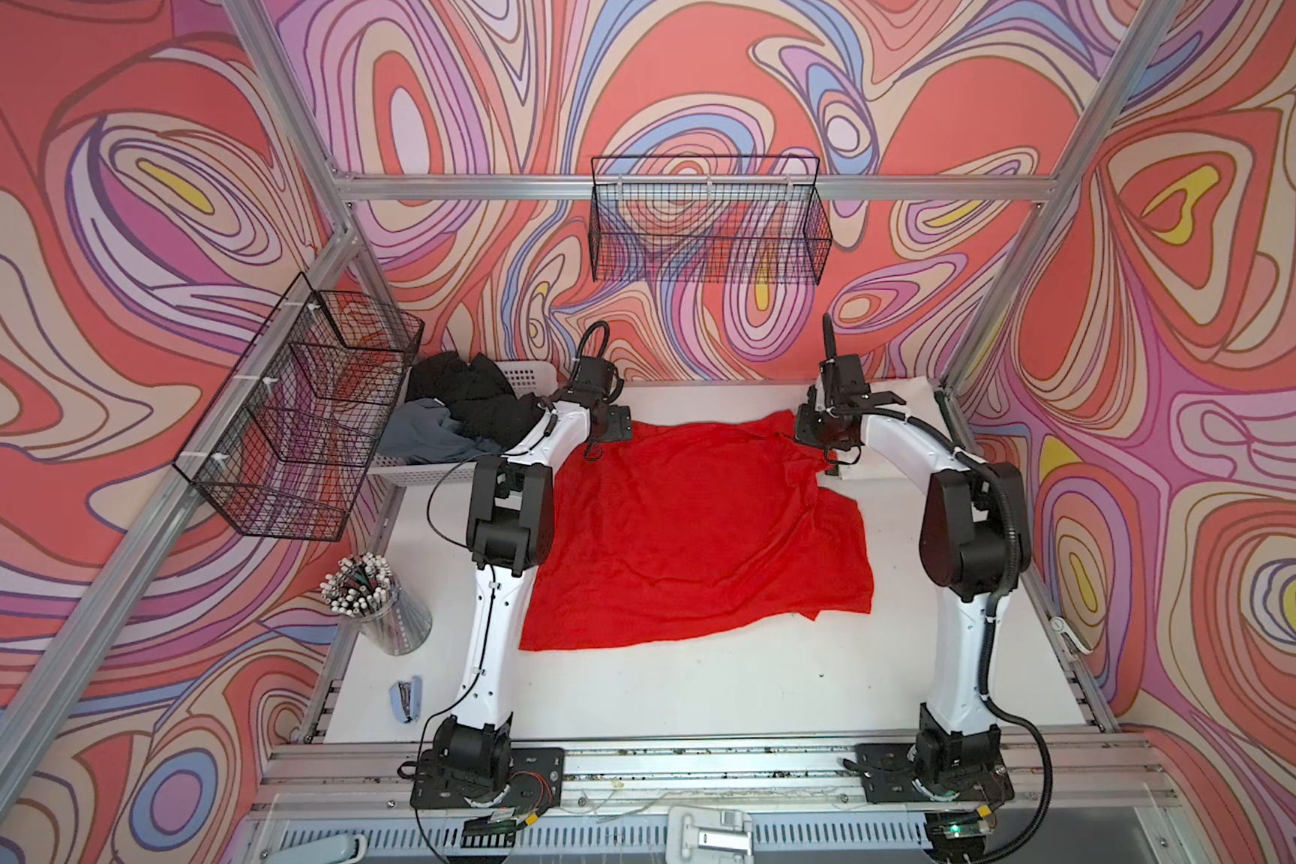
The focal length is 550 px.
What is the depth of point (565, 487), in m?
1.068
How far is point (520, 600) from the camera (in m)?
0.669
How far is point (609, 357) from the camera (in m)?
1.240
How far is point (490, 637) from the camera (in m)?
0.655
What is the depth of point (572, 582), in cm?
93.8
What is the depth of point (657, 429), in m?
1.142
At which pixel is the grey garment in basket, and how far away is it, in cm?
(417, 432), 101.3 cm
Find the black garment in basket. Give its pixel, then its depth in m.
(481, 396), 1.079 m
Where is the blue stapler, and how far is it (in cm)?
(407, 697), 79.9 cm
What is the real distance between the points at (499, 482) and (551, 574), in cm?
29.9
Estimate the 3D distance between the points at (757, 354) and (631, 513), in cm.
47.7
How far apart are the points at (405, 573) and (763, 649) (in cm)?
65.5
